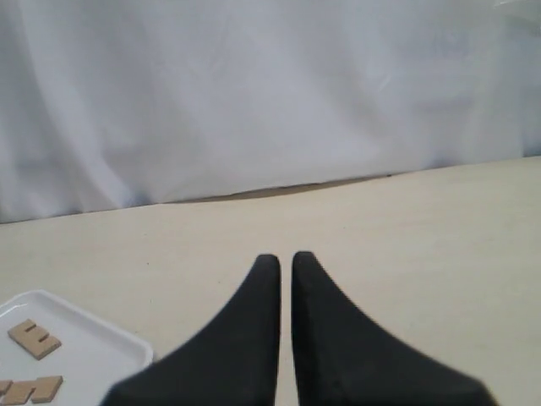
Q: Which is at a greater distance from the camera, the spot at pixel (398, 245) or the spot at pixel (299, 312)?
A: The farther one is the spot at pixel (398, 245).
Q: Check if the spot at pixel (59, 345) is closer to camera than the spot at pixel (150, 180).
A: Yes
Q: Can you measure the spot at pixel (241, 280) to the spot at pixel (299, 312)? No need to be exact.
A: That's roughly 417 mm.
